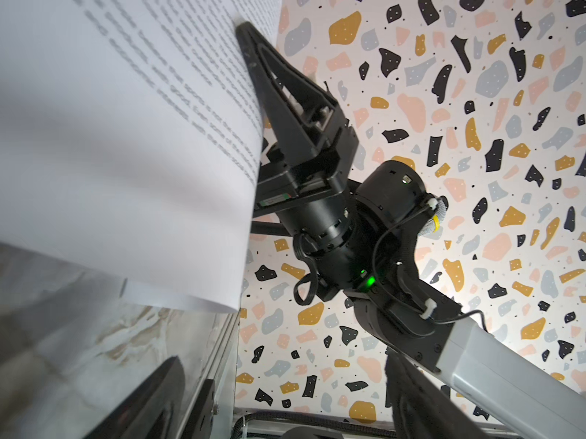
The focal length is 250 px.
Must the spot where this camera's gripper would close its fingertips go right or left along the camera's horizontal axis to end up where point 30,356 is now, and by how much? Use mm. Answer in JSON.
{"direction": "left", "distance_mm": 77}

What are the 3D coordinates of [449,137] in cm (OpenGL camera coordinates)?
(29.8, 14.4, -48.2)

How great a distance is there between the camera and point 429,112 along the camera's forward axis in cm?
46.9

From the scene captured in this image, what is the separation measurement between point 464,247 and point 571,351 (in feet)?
1.25

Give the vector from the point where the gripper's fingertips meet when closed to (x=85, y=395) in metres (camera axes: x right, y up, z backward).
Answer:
(-0.080, -0.011, -0.001)

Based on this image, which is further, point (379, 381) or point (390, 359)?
point (379, 381)

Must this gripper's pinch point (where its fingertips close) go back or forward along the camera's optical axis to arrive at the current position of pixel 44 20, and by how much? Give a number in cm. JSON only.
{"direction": "back", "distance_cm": 3.3}

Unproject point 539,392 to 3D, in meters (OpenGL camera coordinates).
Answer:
(0.202, -0.132, -0.200)

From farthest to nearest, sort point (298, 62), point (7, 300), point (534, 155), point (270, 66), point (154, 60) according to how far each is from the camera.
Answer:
point (534, 155), point (298, 62), point (270, 66), point (154, 60), point (7, 300)

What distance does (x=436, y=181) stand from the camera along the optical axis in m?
0.50

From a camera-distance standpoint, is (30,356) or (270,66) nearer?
(30,356)

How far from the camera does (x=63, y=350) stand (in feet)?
0.27

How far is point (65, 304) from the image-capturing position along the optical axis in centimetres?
8.2

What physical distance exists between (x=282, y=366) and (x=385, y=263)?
0.42m

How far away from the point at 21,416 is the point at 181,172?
0.09m

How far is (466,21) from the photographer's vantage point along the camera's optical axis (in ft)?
1.46

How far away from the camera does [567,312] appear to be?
57.0 cm

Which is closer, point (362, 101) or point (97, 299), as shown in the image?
point (97, 299)

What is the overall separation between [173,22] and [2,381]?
4.81 inches

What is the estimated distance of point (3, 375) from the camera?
0.06 meters

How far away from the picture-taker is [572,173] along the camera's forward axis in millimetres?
517

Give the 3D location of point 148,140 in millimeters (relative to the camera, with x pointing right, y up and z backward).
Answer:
(-47, 24, -79)

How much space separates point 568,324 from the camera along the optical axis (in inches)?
22.65

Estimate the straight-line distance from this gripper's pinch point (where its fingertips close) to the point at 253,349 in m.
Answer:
0.47

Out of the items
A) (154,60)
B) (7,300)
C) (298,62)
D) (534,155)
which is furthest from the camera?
(534,155)

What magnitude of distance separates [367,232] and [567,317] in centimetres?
69.0

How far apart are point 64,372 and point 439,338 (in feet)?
0.79
